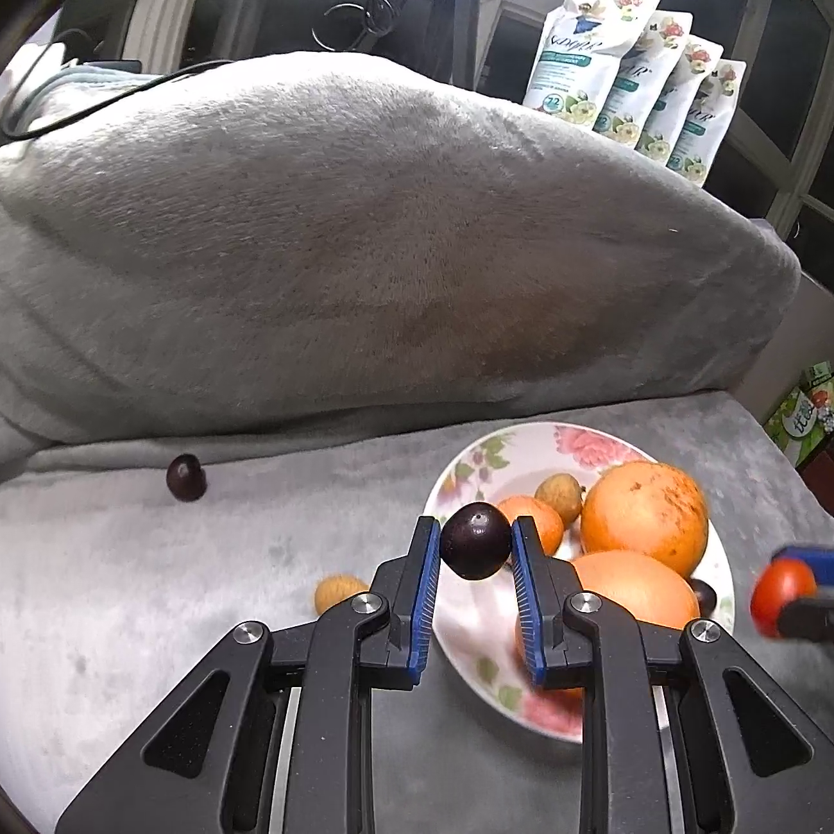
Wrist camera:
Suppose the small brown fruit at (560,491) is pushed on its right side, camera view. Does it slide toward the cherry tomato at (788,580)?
no
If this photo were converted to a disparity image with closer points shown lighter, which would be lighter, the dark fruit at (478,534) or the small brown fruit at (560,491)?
the dark fruit
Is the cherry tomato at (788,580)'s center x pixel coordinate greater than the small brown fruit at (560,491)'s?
yes
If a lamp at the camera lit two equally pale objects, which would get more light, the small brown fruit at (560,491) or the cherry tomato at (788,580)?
the cherry tomato
